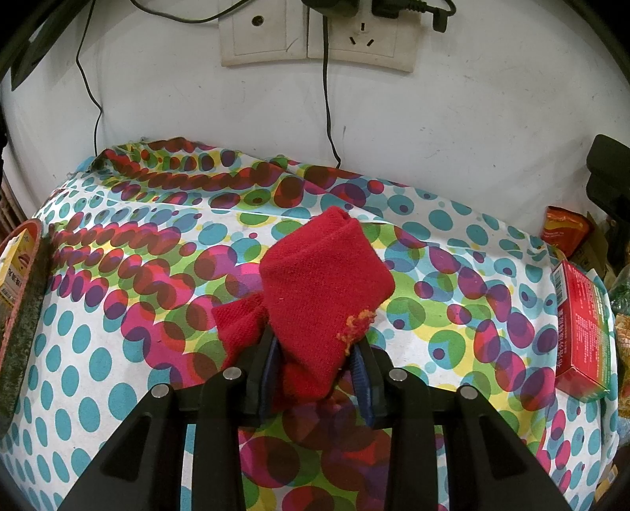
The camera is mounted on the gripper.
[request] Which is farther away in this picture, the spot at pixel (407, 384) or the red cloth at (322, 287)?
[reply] the red cloth at (322, 287)
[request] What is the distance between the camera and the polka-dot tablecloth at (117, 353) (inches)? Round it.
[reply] roughly 4 inches
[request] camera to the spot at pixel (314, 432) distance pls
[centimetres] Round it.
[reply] roughly 9 centimetres
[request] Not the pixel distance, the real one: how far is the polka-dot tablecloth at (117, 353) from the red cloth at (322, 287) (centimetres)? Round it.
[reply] roughly 14 centimetres
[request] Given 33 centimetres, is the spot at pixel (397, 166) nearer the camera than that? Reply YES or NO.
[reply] YES
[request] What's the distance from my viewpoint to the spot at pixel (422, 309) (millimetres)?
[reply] roughly 136 millimetres
